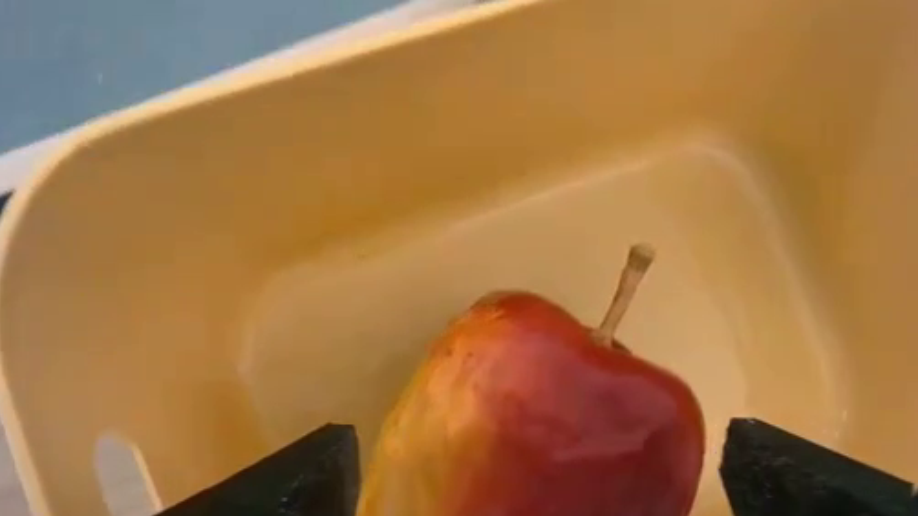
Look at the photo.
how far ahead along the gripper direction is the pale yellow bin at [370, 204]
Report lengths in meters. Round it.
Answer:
0.07 meters.
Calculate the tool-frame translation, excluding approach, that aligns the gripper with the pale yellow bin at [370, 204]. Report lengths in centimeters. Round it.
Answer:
Left 4 centimeters / up 3 centimeters.
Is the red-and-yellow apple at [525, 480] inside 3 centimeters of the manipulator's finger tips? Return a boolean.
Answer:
True
